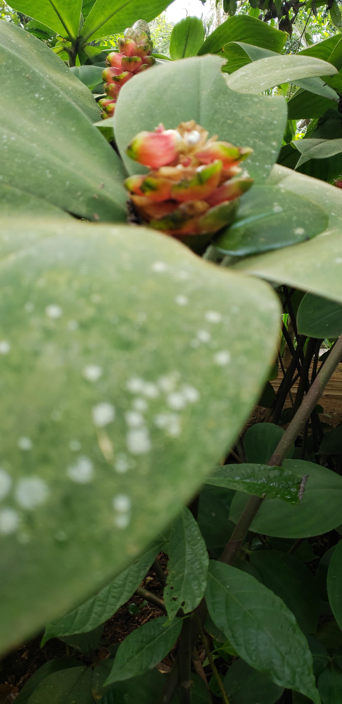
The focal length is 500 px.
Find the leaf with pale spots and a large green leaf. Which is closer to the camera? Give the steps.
Leaf with pale spots: at (185, 565), depth ≈ 39.0 cm
Large green leaf: at (203, 107), depth ≈ 29.0 cm
Comparison: 29.0 < 39.0
Closer: large green leaf
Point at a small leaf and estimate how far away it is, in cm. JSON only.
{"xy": [103, 600], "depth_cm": 39.7}
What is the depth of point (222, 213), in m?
0.226
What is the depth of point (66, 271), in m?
0.160
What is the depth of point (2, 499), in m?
0.137
